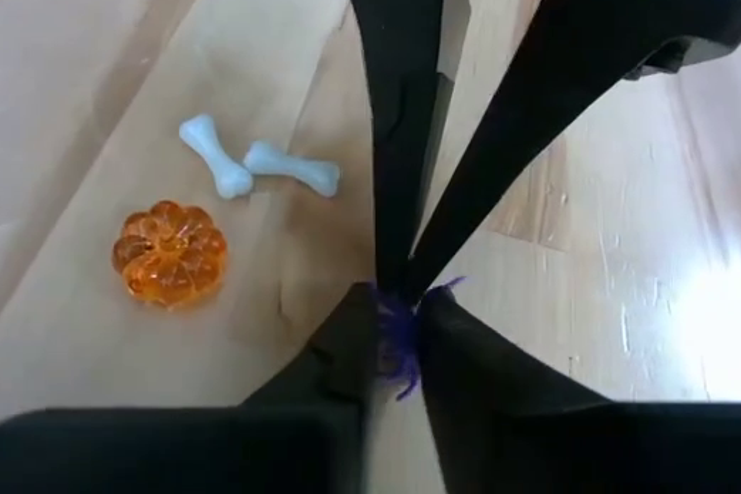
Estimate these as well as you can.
Question: Trimming the picture strip by strip from its bottom, does the orange pumpkin survive longer than the white bone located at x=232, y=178?
Answer: No.

Question: A card covers exactly one half of the image, left or right. Which half must it be if the white bone is showing?
Answer: Right.

Question: To hold on to the white bone with a single half-width crop, which side should I cut away, right or left?
Answer: Right.

Question: Ranking the objects by how close they appear to the image's bottom edge, closest first, does the white bone rank above the orange pumpkin?
Answer: No.

